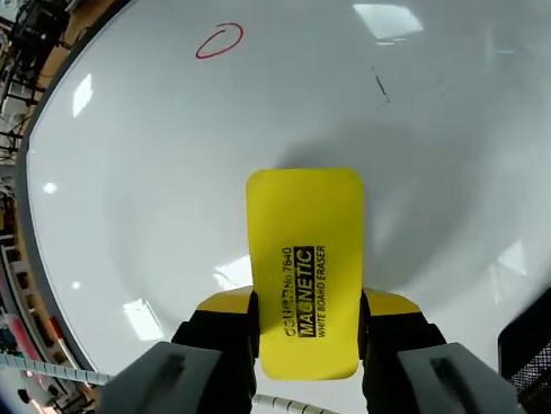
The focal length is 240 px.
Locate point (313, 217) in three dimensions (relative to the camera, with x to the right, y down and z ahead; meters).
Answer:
(0.014, 0.004, 0.090)

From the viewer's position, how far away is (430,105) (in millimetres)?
103

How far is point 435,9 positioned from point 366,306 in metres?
0.19

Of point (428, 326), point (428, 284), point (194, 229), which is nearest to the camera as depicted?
point (428, 326)

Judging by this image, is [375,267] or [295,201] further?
[375,267]

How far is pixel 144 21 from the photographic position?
14.6cm

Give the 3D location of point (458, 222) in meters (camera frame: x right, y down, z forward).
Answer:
(0.101, 0.011, 0.104)

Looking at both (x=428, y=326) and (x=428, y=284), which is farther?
(x=428, y=284)

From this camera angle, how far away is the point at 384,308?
0.08 m

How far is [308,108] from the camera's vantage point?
11.9 cm

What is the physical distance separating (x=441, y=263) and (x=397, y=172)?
2.34 inches

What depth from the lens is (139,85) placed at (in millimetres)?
147

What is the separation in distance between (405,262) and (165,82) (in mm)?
193

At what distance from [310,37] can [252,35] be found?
0.04 meters

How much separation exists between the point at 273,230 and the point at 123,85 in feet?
0.59

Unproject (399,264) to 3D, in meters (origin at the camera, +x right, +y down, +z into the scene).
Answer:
(0.066, 0.033, 0.114)

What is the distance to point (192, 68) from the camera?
0.442 feet

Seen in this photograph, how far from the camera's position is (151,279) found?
15.2cm

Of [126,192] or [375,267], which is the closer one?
[375,267]

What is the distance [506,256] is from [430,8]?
0.18 meters

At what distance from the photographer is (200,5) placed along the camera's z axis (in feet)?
0.43

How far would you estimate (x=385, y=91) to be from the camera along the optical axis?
109 millimetres

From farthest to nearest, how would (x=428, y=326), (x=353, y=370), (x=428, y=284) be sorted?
(x=428, y=284), (x=353, y=370), (x=428, y=326)
